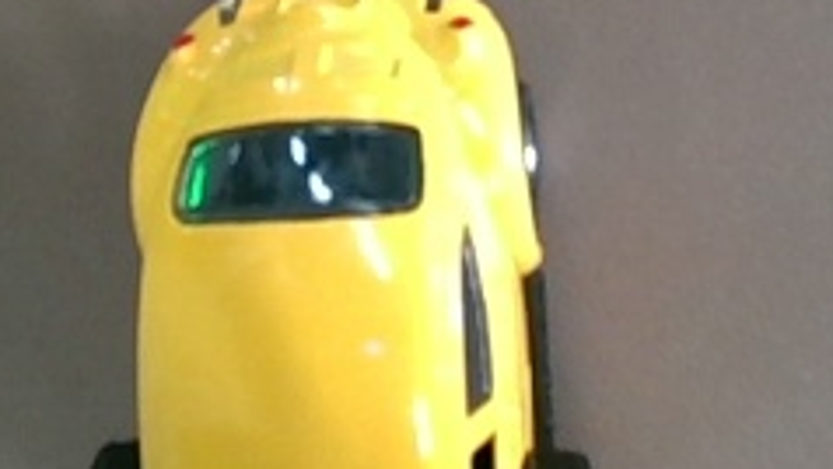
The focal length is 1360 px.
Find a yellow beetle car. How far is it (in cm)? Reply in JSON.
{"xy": [337, 127], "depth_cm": 13.9}
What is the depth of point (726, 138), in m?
0.165
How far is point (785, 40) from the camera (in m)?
0.164
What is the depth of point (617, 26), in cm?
16.7
